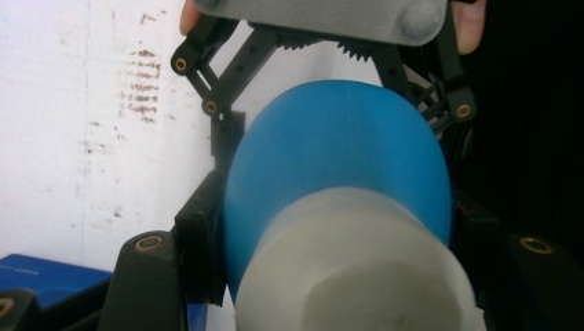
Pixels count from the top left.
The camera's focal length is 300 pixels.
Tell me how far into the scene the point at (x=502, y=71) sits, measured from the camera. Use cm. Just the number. 40.0
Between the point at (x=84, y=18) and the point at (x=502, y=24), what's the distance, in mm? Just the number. 503
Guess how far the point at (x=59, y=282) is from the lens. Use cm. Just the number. 33.0
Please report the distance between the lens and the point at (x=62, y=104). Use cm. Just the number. 32.4
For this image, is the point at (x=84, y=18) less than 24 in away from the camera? yes
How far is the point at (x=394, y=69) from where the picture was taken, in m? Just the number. 0.138
